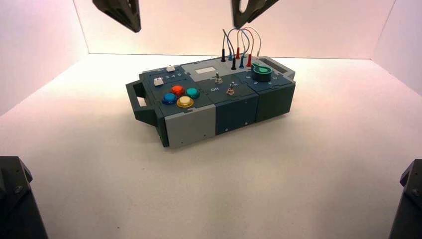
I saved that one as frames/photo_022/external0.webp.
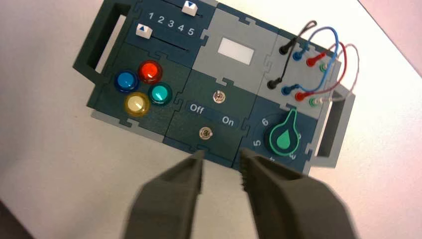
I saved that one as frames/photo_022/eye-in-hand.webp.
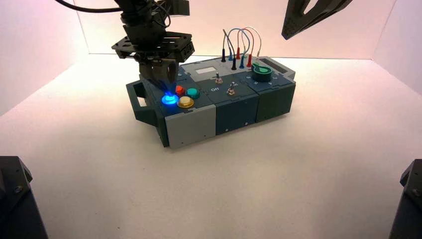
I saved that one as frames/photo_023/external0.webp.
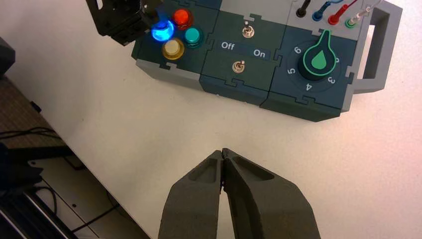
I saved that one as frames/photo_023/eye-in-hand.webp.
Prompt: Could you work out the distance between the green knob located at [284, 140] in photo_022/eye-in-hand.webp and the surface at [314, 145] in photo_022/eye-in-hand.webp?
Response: about 5.9 centimeters

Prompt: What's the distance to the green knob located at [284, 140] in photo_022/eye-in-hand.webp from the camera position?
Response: about 27.9 centimeters

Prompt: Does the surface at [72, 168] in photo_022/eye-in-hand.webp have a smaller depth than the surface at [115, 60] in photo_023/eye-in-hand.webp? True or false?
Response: true

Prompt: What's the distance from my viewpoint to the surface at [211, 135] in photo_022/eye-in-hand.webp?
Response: about 28.8 centimeters

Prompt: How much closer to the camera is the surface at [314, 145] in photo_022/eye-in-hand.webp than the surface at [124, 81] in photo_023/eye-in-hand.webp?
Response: 10.1 centimeters

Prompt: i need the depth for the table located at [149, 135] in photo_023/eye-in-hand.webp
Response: about 39.2 centimeters

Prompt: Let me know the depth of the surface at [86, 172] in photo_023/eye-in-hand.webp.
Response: about 60.4 centimeters

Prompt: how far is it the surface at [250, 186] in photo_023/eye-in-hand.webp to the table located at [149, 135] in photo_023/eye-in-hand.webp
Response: about 33.4 centimeters

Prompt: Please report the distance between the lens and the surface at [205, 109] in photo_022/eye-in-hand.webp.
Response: about 29.1 centimeters

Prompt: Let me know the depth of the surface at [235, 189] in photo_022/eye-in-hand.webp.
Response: about 37.2 centimeters

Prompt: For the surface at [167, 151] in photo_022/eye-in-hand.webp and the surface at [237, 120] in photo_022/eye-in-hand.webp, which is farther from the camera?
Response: the surface at [167, 151] in photo_022/eye-in-hand.webp

